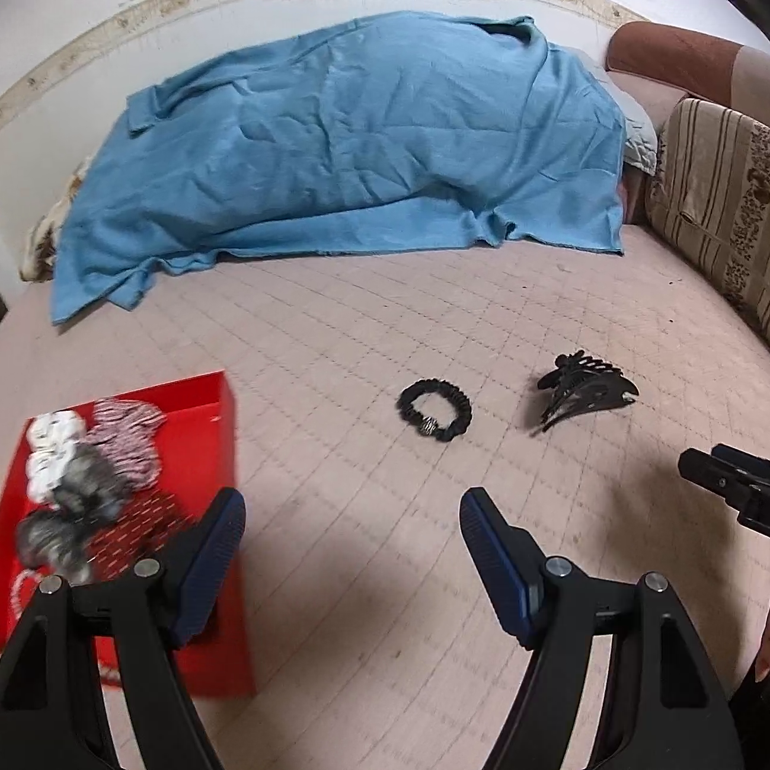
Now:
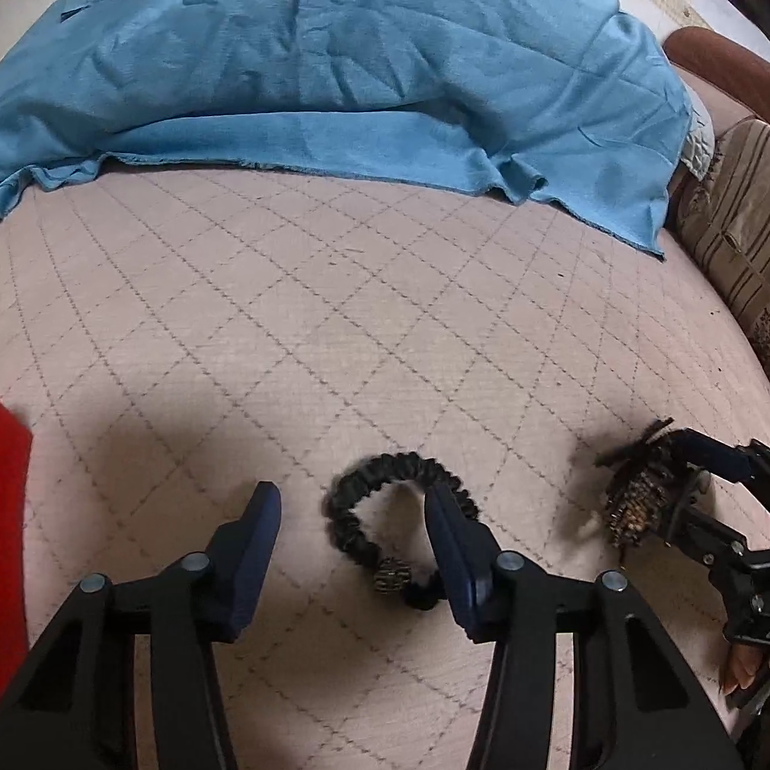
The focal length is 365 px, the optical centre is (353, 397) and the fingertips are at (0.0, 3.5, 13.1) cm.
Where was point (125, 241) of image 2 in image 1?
[260, 305]
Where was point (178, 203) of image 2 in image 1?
[286, 281]
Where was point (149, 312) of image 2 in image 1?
[294, 339]
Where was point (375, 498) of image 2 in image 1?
[420, 401]
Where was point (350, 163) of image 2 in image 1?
[385, 243]
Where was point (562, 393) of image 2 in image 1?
[520, 350]
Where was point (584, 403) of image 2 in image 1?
[536, 353]
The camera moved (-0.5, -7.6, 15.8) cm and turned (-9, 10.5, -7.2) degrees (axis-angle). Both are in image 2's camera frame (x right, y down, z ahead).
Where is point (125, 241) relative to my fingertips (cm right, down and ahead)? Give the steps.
Same point in image 1: (260, 305)
Lens distortion: too large to triangulate
Estimated depth ≈ 18.4 cm
Right of the camera ≈ -14.6 cm
Down from the camera ≈ -10.0 cm
Offset = (right, down, depth) − fingertips = (-14.6, -10.0, 18.4) − (0.0, 3.5, 13.1) = (-14.6, -13.5, 5.3) cm
Would closing now pinch that exact spot? no
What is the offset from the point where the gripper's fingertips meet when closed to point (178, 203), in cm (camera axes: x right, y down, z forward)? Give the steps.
Same point in image 1: (286, 281)
Lens distortion: too large to triangulate
Estimated depth ≈ 21.0 cm
Right of the camera ≈ -12.4 cm
Down from the camera ≈ -13.8 cm
Offset = (right, down, depth) − fingertips = (-12.4, -13.8, 21.0) − (0.0, 3.5, 13.1) = (-12.4, -17.3, 7.9) cm
Would closing now pinch that exact spot? no
